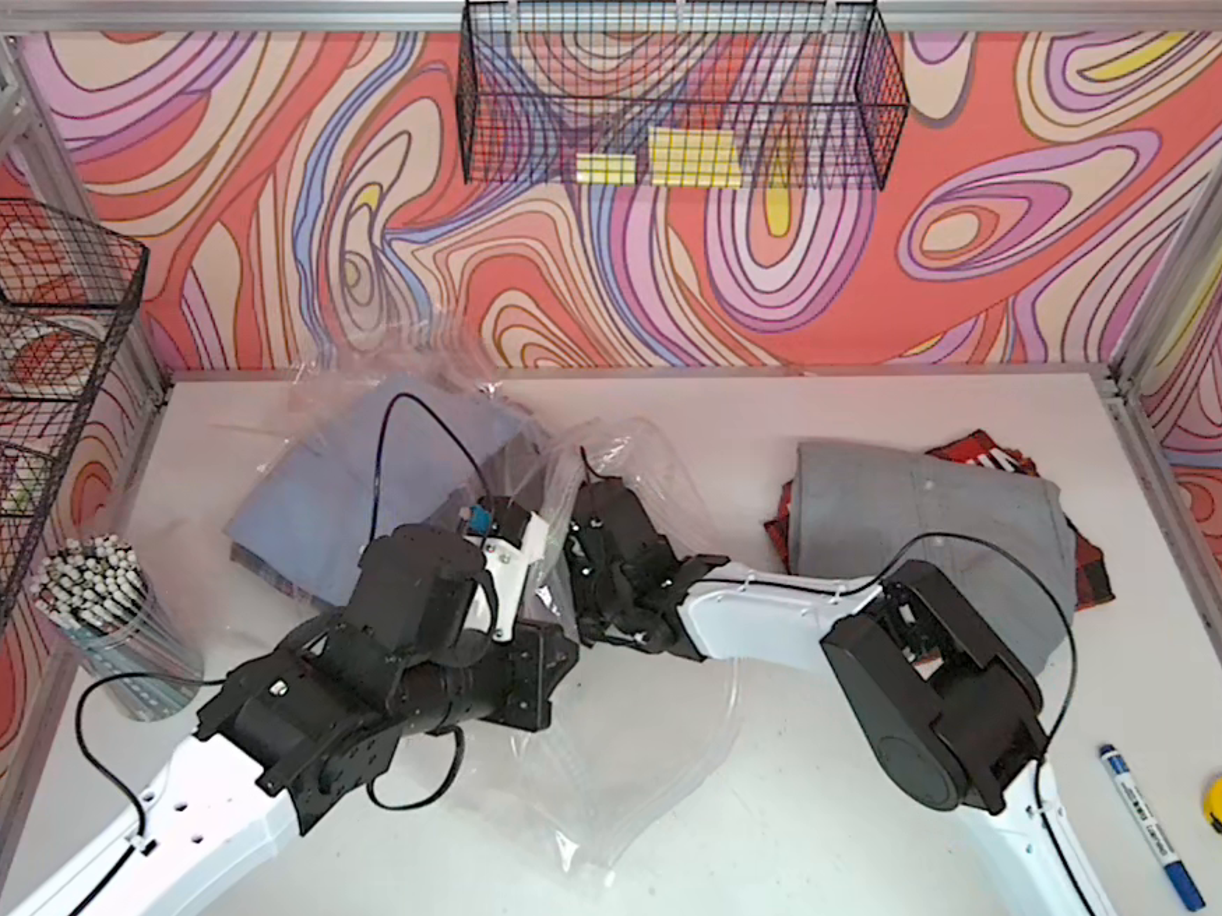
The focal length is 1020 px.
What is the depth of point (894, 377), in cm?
126.0
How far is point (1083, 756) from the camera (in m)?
0.922
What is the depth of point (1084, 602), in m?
0.999
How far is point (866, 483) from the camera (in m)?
1.046
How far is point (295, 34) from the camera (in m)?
0.958
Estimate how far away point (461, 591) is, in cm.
57.3
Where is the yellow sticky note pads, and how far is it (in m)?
(676, 162), 0.847 m
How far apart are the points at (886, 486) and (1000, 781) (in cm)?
46.5
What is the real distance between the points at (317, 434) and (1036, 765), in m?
0.717
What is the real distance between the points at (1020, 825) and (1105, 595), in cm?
48.1
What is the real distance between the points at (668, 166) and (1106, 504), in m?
0.639
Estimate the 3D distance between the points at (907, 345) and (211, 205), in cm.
82.0
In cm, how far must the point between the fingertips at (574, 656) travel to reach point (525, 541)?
11.5
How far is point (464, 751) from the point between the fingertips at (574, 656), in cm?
12.2
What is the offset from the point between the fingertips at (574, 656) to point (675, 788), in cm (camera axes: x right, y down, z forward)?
8.0, 12.0, 7.6
